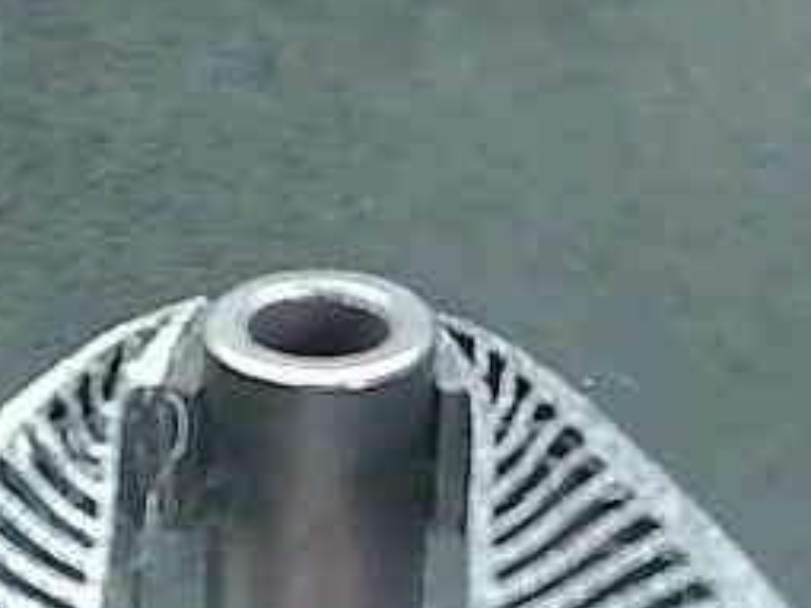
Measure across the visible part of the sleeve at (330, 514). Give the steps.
Physical span ≈ 2.0 cm
Endpoints: (192, 502), (427, 523)
Span in pixels = √((427 - 192)² + (523 - 502)²) = 236 px
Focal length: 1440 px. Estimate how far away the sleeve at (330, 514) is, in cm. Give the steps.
Depth = focal length · physical span / span in pixels = 1440 · 2.0 / 236 = 12.2 cm
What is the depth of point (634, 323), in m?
0.300
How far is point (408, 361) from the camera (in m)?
0.118
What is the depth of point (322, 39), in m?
0.327
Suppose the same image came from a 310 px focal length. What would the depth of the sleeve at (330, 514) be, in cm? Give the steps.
Depth = focal length · physical span / span in pixels = 310 · 2.0 / 236 = 2.6 cm
